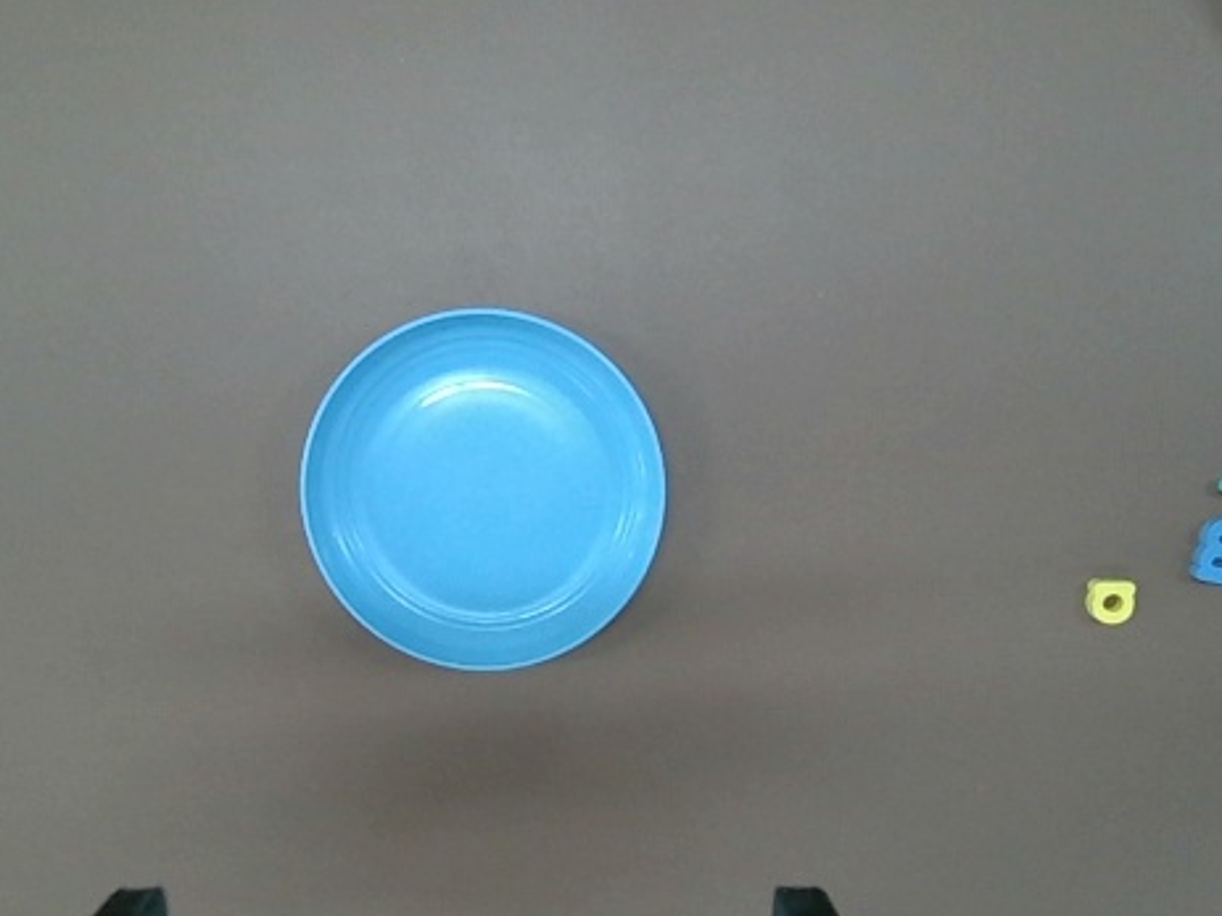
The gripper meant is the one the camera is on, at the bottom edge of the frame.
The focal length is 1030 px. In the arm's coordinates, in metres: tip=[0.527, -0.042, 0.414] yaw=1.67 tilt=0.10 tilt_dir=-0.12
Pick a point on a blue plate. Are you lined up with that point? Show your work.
Blue plate: pixel (481, 460)
Spot straight below the gripper: (535, 500)
Offset right in the image ≈ -0.030 m
Offset up in the image ≈ 0.023 m
Image right, in the arm's axes = (cos(yaw), sin(yaw)) = (cos(1.67), sin(1.67)) = (-0.099, 0.995)
Image up, in the arm's axes = (-sin(yaw), cos(yaw)) = (-0.995, -0.099)
Move = offset right × image right + offset up × image up = -0.030 × (-0.099, 0.995) + 0.023 × (-0.995, -0.099) = (-0.020, -0.032) m
New position = tip + move = (0.527, -0.042) + (-0.020, -0.032) = (0.507, -0.074) m
Distance to move = √((-0.020)² + (-0.032)²) = 0.038 m
Lined up (within 0.02 m)? 0.038 ≥ 0.02, so no
